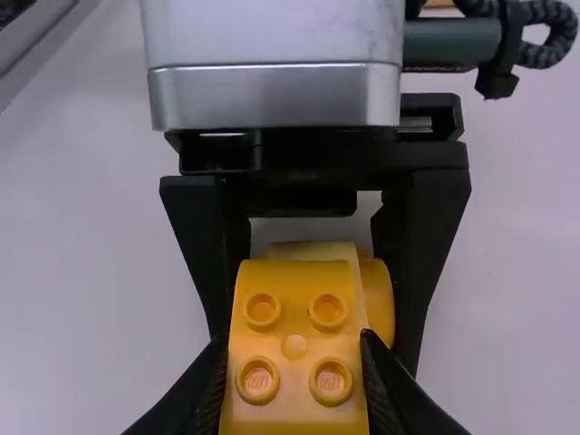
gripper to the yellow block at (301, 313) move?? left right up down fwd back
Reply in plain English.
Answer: To get to the yellow block at (301, 313): 0.2 centimeters to the right, 1.3 centimeters up and 0.0 centimeters forward.
